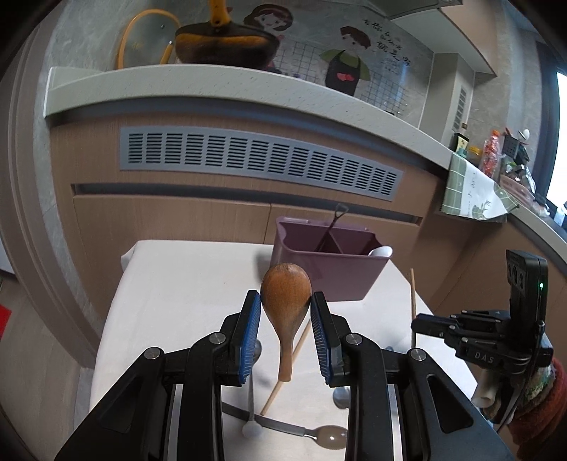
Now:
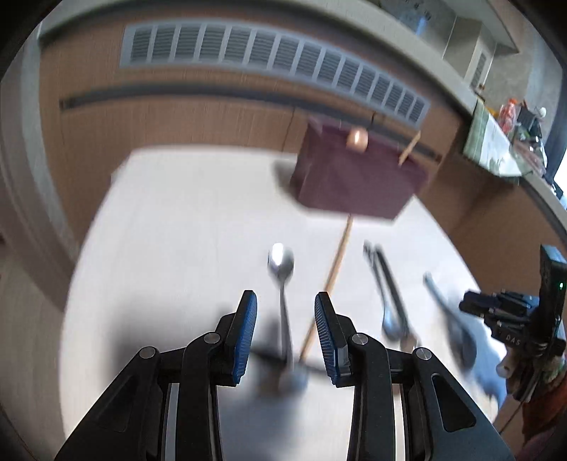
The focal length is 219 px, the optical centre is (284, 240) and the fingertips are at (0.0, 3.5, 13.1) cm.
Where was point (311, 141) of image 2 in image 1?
[279, 239]
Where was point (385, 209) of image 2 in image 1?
[355, 287]
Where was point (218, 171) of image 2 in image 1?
[209, 263]
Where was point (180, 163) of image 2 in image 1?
[178, 255]
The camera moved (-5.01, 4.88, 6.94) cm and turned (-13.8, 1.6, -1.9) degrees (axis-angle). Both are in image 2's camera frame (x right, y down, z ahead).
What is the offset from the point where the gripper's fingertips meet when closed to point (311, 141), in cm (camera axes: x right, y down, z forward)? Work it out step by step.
Same point in image 1: (279, 239)
Lens distortion: too large to triangulate
Estimated depth ≈ 23.6 cm
Right of the camera ≈ 3.2 cm
Down from the camera ≈ -11.5 cm
Offset = (right, down, depth) - fingertips = (3.2, -11.5, 23.6) - (0.0, 3.5, 13.1) = (3.2, -15.0, 10.5) cm
Between the fingers? no
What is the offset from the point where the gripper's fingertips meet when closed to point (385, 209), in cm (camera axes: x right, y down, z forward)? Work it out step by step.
Same point in image 1: (355, 287)
Lens distortion: too large to triangulate
Estimated depth ≈ 30.1 cm
Right of the camera ≈ 15.3 cm
Down from the camera ≈ -4.7 cm
Offset = (right, down, depth) - fingertips = (15.3, -4.7, 30.1) - (0.0, 3.5, 13.1) = (15.3, -8.2, 17.0) cm
Between the fingers? no
